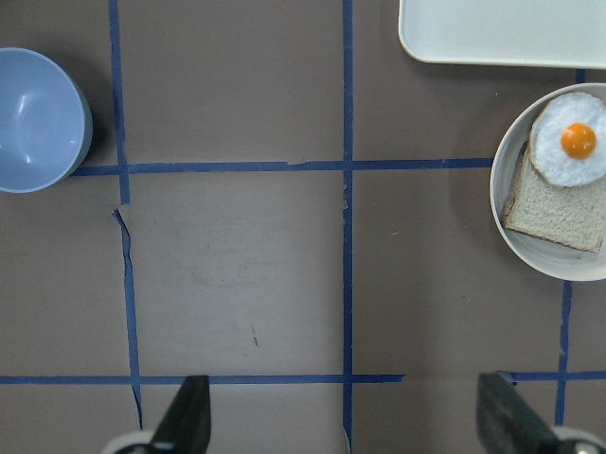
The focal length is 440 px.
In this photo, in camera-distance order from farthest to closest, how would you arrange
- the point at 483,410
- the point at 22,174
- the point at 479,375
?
the point at 479,375
the point at 22,174
the point at 483,410

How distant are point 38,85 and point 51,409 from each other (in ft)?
1.178

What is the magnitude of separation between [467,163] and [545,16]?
164 millimetres

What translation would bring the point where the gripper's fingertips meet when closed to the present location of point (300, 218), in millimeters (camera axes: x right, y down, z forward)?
(-18, -68, 313)

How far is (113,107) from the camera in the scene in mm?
461

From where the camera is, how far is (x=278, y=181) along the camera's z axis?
0.468 meters

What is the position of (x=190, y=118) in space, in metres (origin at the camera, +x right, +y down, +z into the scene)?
(-0.121, -0.116, 0.462)

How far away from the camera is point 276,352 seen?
1.613ft

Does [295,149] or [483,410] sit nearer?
[483,410]

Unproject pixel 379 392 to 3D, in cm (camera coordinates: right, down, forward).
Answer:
(8.3, 18.6, 49.6)

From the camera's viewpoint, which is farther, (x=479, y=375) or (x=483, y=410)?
(x=479, y=375)

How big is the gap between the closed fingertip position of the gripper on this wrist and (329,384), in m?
0.356

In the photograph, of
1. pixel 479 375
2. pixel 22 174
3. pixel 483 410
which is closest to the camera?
pixel 483 410

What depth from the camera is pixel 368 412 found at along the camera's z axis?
1.637 ft

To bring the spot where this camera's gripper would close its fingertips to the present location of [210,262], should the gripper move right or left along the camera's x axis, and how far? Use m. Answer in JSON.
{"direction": "left", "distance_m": 0.116}

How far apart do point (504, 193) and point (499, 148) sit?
0.165 ft

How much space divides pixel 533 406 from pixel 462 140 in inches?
12.21

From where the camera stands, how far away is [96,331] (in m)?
0.491

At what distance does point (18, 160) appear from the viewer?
456 millimetres

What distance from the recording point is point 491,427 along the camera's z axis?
134 millimetres

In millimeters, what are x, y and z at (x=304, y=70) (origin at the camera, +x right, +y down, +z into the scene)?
(-1, -164, 454)

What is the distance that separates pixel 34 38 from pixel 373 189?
0.387 m

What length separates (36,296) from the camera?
0.487 meters

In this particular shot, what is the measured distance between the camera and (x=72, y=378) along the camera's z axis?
0.498 meters

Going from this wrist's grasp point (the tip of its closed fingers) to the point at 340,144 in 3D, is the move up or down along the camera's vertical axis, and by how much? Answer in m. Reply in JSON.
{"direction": "up", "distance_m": 0.147}

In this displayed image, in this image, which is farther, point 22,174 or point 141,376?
point 141,376

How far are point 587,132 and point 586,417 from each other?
12.56 inches
